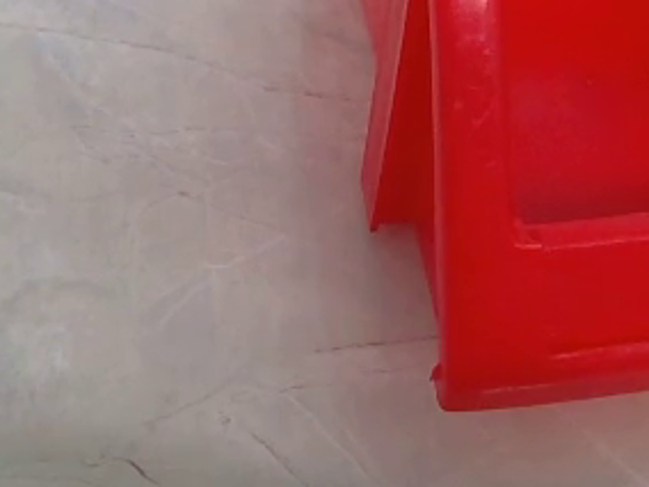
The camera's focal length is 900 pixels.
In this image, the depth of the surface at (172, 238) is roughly 19 centimetres.
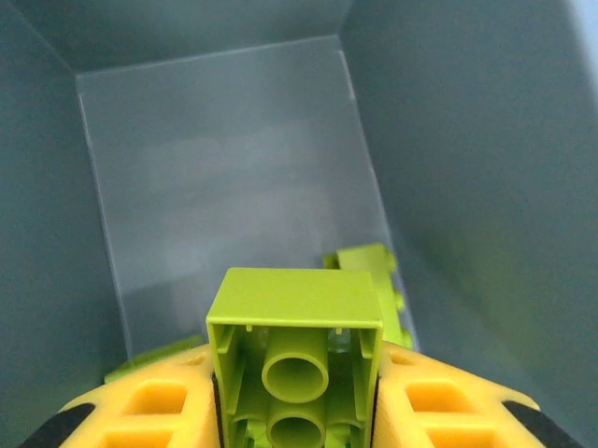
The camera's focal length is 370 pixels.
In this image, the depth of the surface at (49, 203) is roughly 12 centimetres.
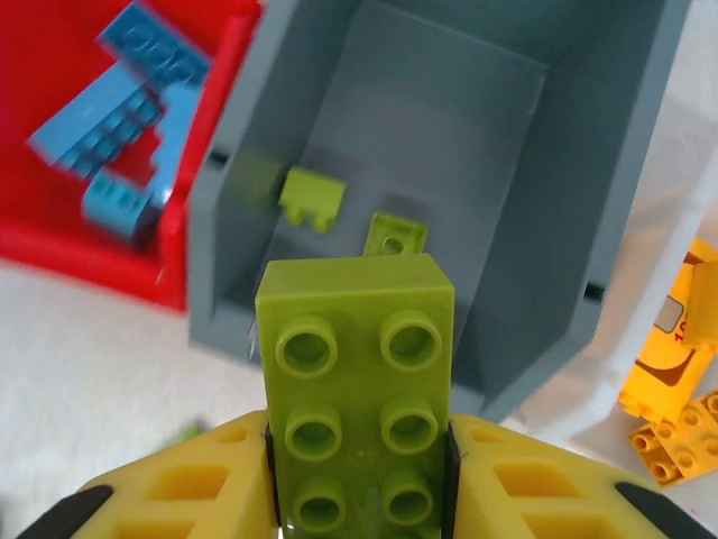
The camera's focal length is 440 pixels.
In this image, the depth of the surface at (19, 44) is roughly 22 centimetres.
